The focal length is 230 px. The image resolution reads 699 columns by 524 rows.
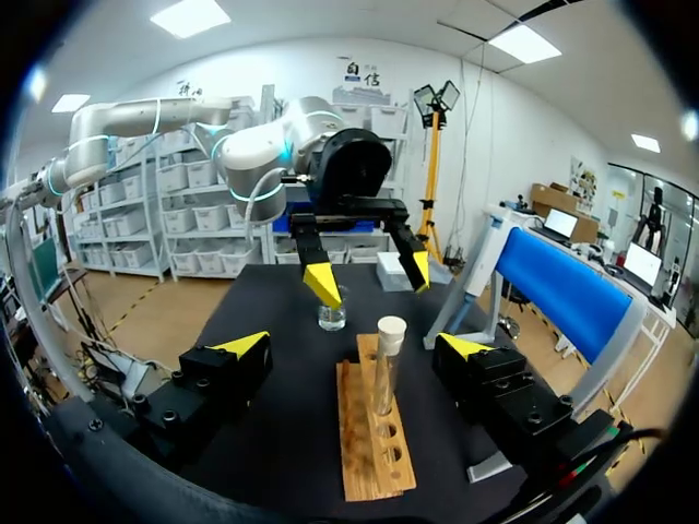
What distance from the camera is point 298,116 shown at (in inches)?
12.11

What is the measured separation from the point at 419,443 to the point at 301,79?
267.7cm

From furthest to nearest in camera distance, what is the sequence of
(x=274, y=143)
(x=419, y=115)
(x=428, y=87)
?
(x=419, y=115) → (x=428, y=87) → (x=274, y=143)

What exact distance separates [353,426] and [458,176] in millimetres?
2626

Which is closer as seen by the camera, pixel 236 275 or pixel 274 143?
pixel 274 143

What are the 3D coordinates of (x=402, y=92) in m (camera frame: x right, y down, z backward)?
(0.507, -1.719, -1.952)

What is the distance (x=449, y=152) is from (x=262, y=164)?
2.457 m

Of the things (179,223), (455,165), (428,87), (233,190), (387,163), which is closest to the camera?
(387,163)

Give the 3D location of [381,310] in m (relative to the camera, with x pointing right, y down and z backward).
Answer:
(0.066, 0.134, -0.544)

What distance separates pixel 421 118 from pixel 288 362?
247.1 cm

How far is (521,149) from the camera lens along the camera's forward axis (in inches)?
88.11

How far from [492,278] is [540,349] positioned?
1.604 m

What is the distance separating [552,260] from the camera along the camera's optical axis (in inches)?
7.44

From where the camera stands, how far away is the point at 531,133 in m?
2.154

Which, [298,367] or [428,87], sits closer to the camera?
[298,367]

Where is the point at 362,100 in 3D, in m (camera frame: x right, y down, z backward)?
(0.078, -1.565, -1.963)

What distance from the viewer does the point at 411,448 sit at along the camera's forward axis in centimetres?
22.4

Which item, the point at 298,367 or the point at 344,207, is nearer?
the point at 344,207

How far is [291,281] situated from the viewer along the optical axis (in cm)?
65.9

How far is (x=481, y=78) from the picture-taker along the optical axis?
1878 millimetres

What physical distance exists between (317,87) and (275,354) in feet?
7.899

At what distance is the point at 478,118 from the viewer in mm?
2085

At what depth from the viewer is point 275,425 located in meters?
0.252
